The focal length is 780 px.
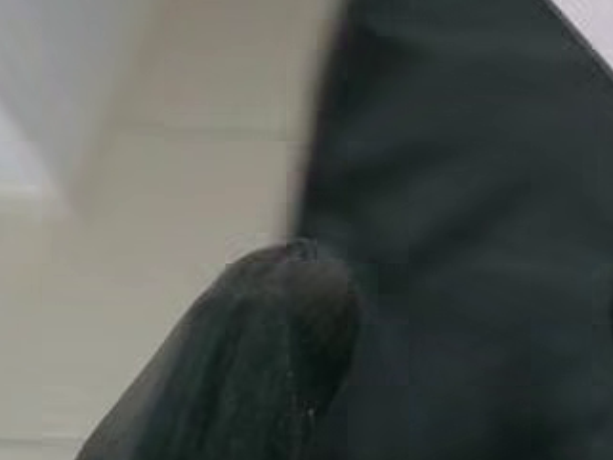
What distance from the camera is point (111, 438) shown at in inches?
2.56

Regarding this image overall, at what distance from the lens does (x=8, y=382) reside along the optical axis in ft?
2.90

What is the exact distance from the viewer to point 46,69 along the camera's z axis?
946 millimetres

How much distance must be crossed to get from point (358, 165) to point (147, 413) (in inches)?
6.75

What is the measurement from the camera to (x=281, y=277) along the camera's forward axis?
0.09 m

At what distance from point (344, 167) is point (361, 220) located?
21 mm

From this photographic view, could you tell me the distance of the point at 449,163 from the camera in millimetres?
227

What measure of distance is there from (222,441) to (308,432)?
20 mm

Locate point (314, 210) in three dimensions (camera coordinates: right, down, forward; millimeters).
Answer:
(3, -5, 225)

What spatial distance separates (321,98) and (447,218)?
64mm

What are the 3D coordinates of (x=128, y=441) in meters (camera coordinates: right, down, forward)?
(-0.014, 0.017, 0.064)

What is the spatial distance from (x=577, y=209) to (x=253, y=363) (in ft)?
0.53

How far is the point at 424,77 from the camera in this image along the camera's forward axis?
251 millimetres

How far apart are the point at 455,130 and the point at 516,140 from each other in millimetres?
19

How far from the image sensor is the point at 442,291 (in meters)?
0.20

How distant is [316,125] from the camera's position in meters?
0.25

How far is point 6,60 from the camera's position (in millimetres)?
902

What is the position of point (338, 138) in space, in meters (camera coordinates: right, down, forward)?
(0.010, -0.028, 0.239)
